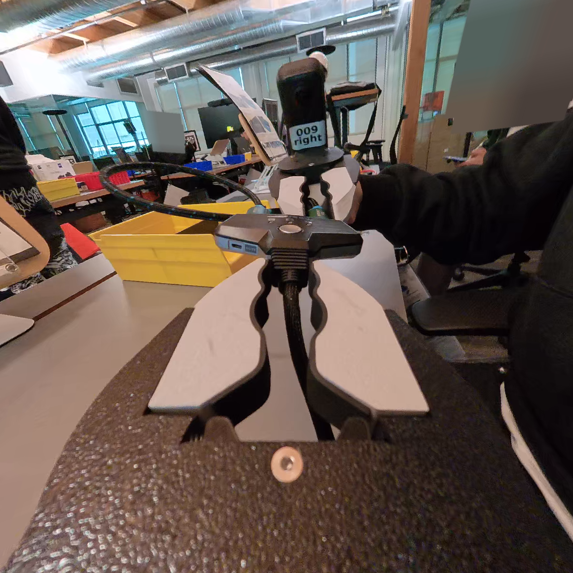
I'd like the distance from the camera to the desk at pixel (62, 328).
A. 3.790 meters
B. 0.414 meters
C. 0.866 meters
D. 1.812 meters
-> B
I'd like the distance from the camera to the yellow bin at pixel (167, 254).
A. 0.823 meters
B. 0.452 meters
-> B
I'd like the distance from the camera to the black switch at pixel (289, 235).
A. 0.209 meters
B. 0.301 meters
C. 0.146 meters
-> C
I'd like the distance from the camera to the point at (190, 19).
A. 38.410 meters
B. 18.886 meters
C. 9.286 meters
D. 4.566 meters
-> D
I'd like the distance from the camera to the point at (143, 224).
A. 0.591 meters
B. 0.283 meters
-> A
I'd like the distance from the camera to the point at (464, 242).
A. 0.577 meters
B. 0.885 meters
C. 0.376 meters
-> C
